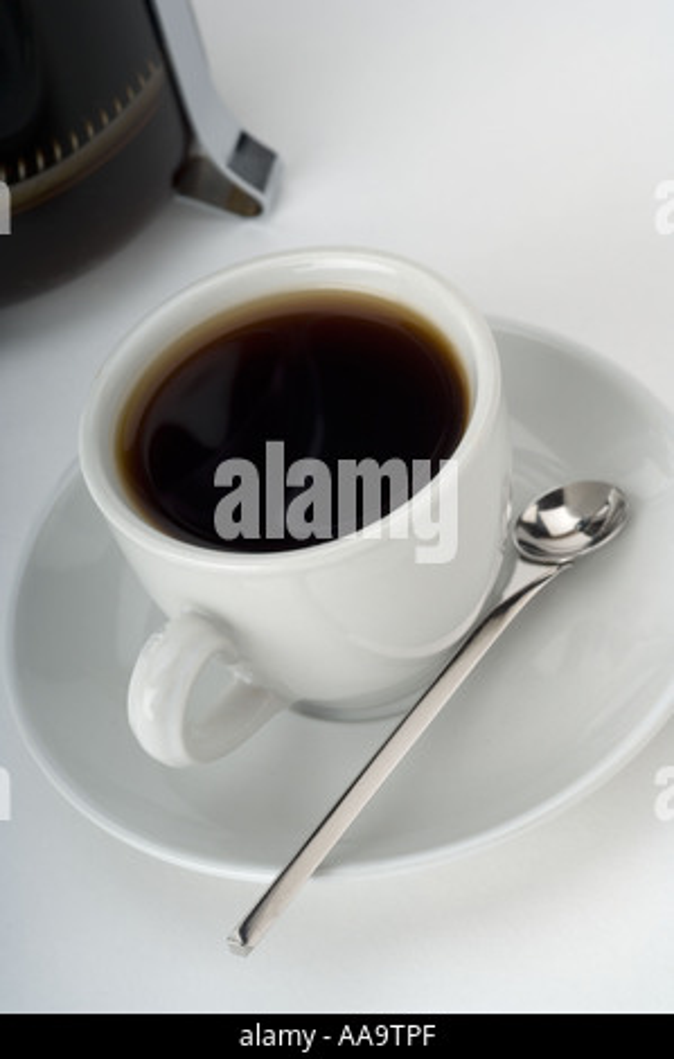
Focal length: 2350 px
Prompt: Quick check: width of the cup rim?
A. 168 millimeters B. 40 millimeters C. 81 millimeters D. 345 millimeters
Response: C

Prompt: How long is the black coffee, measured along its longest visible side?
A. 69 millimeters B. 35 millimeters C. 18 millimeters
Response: A

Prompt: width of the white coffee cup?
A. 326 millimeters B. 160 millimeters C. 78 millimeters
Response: C

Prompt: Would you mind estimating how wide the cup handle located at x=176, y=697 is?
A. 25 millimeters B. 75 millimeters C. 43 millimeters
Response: A

